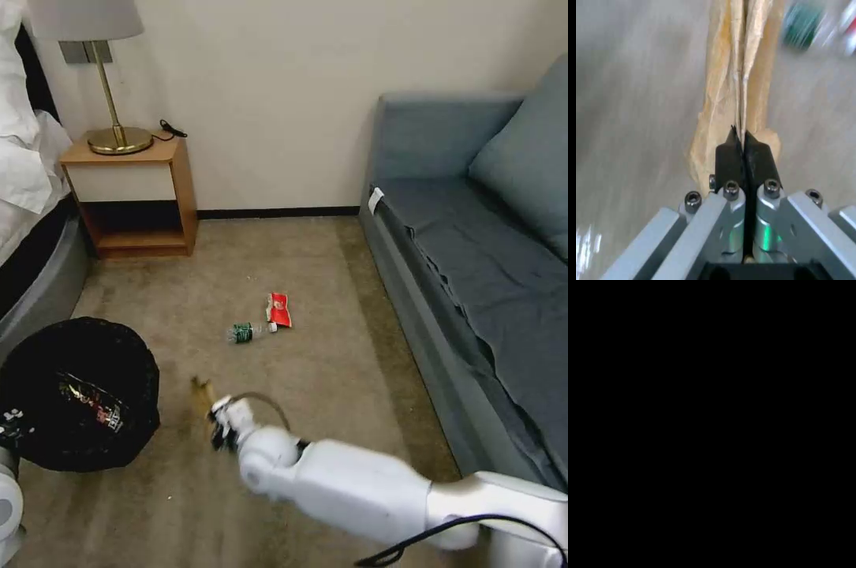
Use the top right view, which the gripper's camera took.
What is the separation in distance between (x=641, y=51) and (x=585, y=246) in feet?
0.970

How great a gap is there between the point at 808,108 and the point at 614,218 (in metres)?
0.368

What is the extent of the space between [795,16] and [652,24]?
0.312m

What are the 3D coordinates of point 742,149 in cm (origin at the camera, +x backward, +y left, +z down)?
(-12.7, -1.8, 0.5)

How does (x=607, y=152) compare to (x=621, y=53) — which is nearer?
(x=607, y=152)

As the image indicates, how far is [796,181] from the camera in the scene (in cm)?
31.1

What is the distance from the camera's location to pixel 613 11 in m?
0.457

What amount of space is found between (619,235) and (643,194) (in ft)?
0.180

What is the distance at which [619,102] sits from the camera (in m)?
0.372

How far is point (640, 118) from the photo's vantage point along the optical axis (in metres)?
0.360

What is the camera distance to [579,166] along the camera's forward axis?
33.2 centimetres

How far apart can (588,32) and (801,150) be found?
0.496 m

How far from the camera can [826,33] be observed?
16.35 inches

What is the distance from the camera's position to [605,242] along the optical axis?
11.44 inches

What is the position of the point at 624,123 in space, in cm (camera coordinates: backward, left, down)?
(-35.7, 17.1, -2.3)

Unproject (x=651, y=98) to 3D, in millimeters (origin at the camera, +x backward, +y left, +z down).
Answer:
(-373, 126, -60)

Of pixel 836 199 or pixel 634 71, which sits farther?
pixel 634 71

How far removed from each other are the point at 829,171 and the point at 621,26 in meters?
0.489

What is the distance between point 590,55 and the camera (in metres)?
0.414

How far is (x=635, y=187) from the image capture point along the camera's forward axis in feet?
1.041
